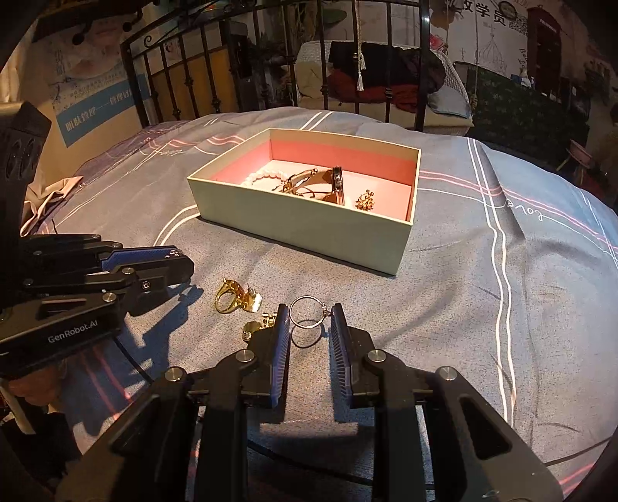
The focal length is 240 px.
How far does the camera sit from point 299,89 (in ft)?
4.07

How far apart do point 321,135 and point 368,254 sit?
0.584 ft

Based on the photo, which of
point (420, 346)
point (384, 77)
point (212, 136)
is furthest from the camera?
point (384, 77)

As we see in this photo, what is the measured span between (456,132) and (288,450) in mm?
1527

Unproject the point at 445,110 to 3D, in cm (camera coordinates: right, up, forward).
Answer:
(77.7, 78.5, 100.5)

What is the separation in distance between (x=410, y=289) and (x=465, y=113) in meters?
1.43

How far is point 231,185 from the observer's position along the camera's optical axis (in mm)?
179

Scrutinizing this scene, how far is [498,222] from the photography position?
19.9 centimetres

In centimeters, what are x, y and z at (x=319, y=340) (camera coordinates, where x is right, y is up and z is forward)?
(0.7, -5.4, 13.5)

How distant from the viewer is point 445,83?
1091 mm

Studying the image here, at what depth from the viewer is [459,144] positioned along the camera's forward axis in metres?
0.34

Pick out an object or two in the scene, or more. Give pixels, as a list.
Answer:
- thin silver hoop earring (307, 312)

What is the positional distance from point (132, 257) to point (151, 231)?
0.380 ft

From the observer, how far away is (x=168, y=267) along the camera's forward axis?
12.7cm

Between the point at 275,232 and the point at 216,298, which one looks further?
the point at 275,232

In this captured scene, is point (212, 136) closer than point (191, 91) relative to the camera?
Yes

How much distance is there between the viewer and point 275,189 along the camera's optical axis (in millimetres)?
262

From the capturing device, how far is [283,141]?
29.6 cm
